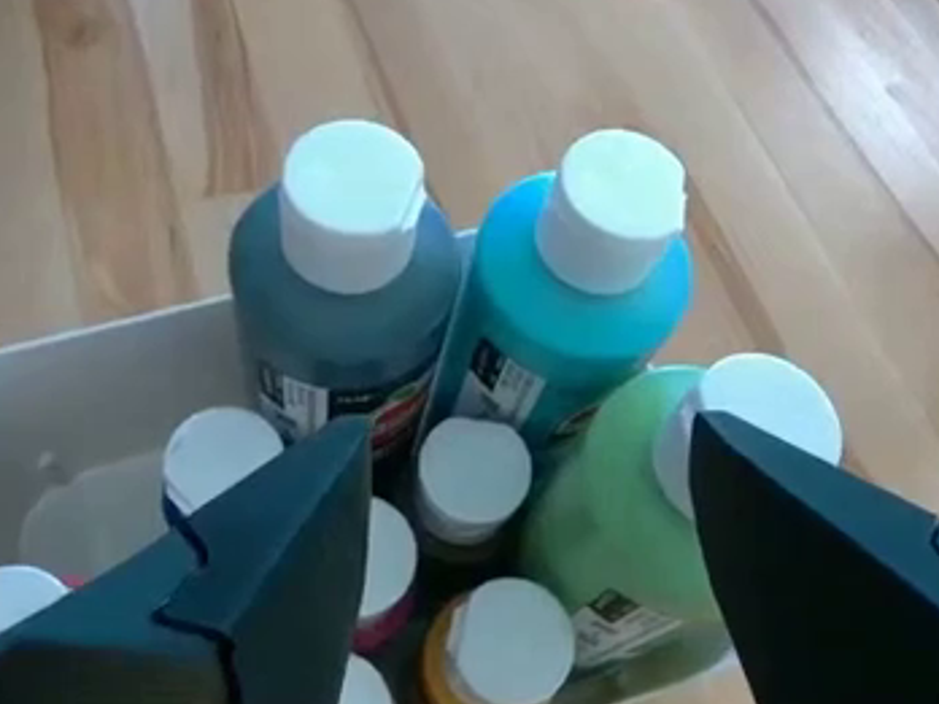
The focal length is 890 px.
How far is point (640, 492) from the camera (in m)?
0.169
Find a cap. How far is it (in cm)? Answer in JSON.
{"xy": [354, 168], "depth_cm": 16.6}
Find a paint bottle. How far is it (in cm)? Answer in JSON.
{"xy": [344, 260], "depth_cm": 16.8}
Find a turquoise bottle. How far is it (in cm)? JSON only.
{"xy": [576, 292], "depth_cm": 18.6}
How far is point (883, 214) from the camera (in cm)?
40.6
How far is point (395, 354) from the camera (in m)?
0.183
